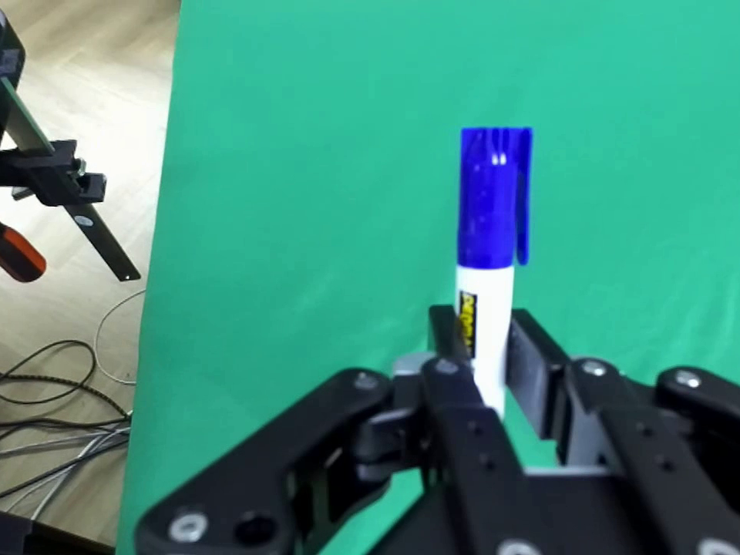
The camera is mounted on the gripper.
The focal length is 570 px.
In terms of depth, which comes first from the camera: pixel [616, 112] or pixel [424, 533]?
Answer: pixel [424, 533]
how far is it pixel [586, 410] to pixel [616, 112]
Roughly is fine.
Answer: 19 inches
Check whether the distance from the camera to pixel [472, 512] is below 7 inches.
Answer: yep
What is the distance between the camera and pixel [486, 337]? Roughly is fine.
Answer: 6 inches
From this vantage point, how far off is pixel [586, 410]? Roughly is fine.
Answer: 4 inches
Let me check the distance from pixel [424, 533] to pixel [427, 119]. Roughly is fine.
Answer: 18 inches
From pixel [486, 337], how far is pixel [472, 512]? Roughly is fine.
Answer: 3 inches
